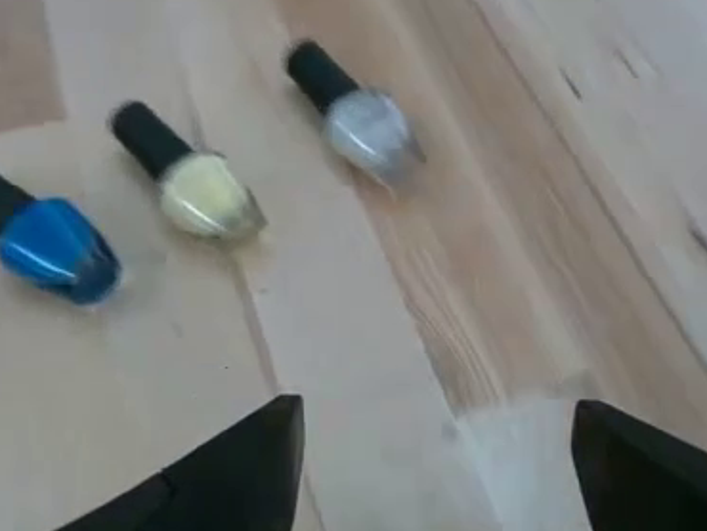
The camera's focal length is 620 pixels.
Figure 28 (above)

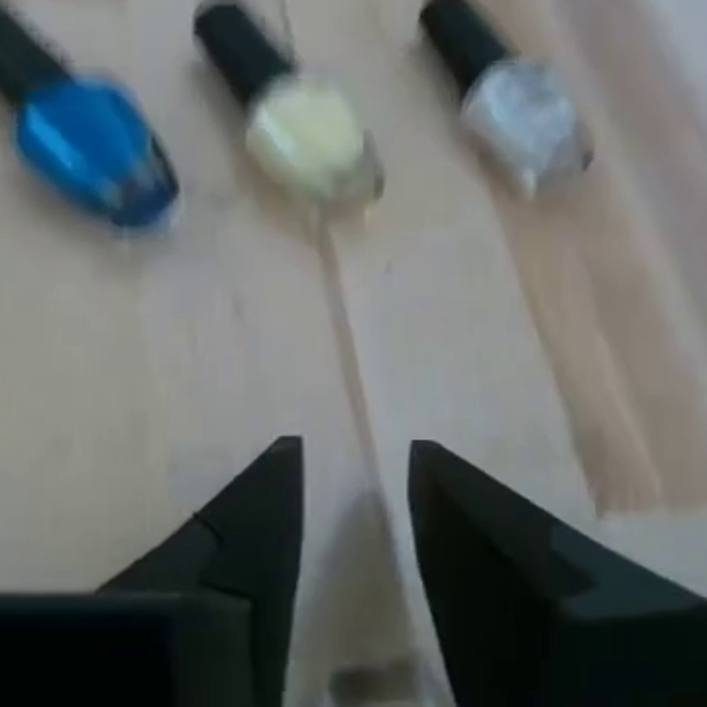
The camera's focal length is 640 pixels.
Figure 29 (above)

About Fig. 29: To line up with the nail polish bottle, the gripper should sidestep left.
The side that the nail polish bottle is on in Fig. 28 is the left.
